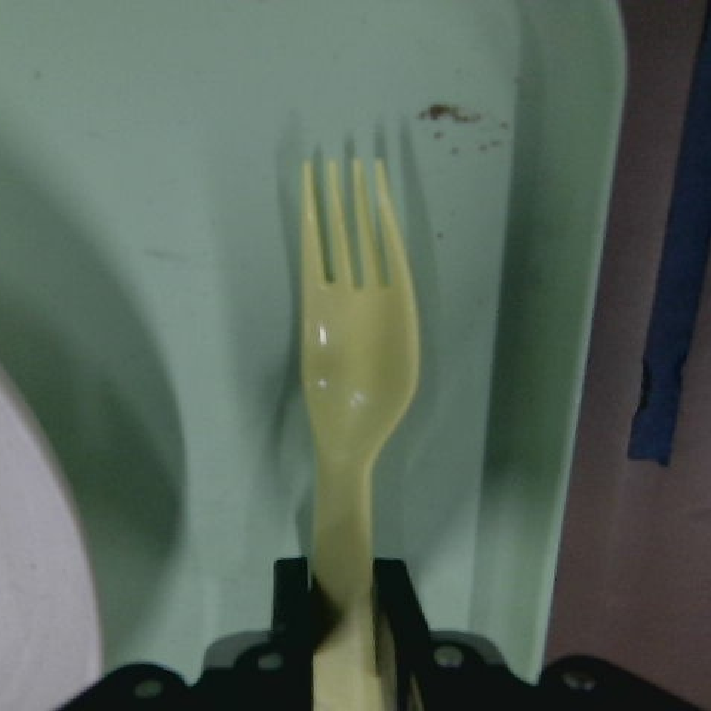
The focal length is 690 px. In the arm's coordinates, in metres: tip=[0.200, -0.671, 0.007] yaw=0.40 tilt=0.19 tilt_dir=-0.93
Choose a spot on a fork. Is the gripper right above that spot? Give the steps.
Fork: at (360, 311)
Going straight down, the gripper lands at: (340, 605)
Error right in the image: about 0.003 m
Error up in the image: about 0.071 m
Image right, in the arm's axes = (cos(yaw), sin(yaw)) = (cos(0.40), sin(0.40)) = (0.921, 0.389)
Image up, in the arm's axes = (-sin(yaw), cos(yaw)) = (-0.389, 0.921)
Move = error right * image right + error up * image up = 0.003 * (0.921, 0.389) + 0.071 * (-0.389, 0.921) = (-0.025, 0.067) m
Target = tip + move = (0.200, -0.671) + (-0.025, 0.067) = (0.175, -0.604) m
Distance to move = sqrt((-0.025)^2 + 0.067^2) = 0.072 m
Lined up (within 0.02 m)? 0.072 >= 0.02, so no
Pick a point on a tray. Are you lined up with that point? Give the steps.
Tray: at (80, 163)
Going straight down, the gripper lands at: (340, 605)
Error right in the image: about -0.050 m
Error up in the image: about 0.100 m
Image right, in the arm's axes = (cos(yaw), sin(yaw)) = (cos(0.40), sin(0.40)) = (0.921, 0.389)
Image up, in the arm's axes = (-sin(yaw), cos(yaw)) = (-0.389, 0.921)
Move = error right * image right + error up * image up = -0.050 * (0.921, 0.389) + 0.100 * (-0.389, 0.921) = (-0.085, 0.073) m
Target = tip + move = (0.200, -0.671) + (-0.085, 0.073) = (0.115, -0.598) m
Distance to move = sqrt((-0.085)^2 + 0.073^2) = 0.112 m
Lined up (within 0.02 m)? 0.112 >= 0.02, so no
